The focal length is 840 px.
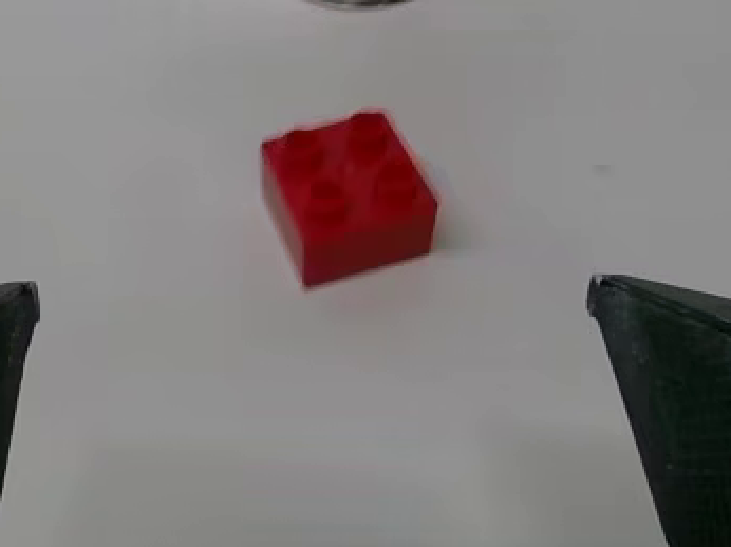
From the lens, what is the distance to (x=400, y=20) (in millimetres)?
256

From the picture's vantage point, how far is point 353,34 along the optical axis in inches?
9.88

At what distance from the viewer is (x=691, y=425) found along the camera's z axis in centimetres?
8.8

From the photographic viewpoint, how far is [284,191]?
184 millimetres

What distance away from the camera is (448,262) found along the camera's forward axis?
200 millimetres

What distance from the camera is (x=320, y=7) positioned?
25.8cm

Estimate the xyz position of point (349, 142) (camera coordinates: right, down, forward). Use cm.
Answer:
(-0.4, -3.0, 19.1)

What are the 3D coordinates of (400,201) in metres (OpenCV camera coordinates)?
(0.007, -0.016, 0.185)

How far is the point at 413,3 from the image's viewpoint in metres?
0.261

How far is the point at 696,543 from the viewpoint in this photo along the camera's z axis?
8.8 centimetres

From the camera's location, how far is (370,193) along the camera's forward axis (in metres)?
0.186

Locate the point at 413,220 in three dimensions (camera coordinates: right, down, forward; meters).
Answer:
(0.010, -0.012, 0.186)
